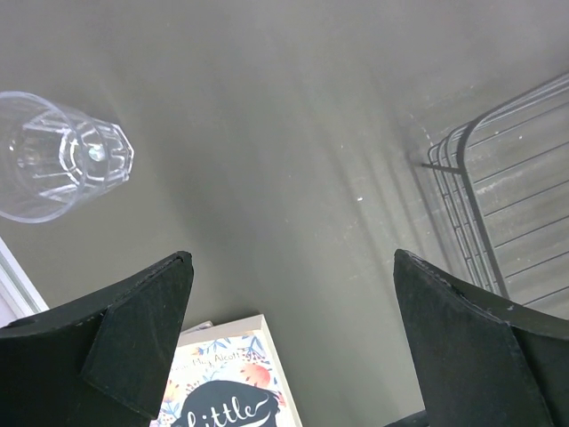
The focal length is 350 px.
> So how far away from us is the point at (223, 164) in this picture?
0.308 m
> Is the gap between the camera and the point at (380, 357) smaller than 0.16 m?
no
